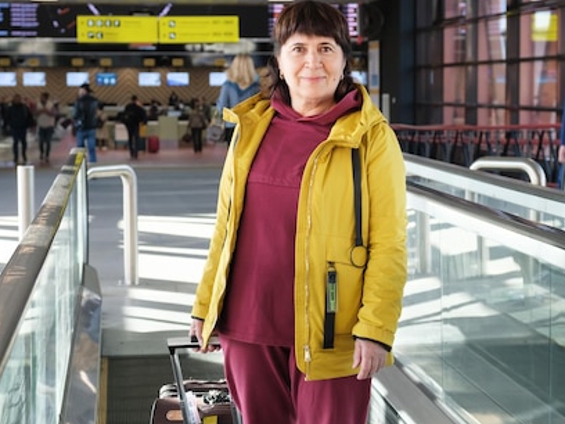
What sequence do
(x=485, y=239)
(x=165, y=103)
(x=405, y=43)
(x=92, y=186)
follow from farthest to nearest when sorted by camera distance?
(x=165, y=103), (x=405, y=43), (x=92, y=186), (x=485, y=239)

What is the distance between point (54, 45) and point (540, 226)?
25.9 m

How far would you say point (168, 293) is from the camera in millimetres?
8762

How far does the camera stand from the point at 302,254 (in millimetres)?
3062

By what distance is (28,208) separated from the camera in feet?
26.2

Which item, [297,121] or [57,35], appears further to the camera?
[57,35]

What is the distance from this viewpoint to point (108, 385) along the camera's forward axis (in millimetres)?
6874

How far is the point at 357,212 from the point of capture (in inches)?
122

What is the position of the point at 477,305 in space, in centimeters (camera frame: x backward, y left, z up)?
(-468, -73, -35)

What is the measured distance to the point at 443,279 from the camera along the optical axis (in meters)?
5.20

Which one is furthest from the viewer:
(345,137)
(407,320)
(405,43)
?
(405,43)

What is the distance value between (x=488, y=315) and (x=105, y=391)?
285cm

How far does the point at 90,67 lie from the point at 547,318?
34.3 meters

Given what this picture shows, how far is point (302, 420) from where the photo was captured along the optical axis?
10.5 ft

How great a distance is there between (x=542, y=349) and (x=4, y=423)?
195 cm

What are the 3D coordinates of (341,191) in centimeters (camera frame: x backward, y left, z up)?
(-308, -15, 5)

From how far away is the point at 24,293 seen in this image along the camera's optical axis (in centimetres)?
262

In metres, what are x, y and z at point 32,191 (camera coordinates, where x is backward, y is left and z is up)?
(-8.03, 1.61, 0.13)

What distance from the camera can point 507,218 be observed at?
3.96m

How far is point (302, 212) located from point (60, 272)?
2323 mm

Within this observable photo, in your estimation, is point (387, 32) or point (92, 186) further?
point (387, 32)

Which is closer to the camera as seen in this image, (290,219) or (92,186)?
(290,219)

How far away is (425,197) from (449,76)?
64.1 feet
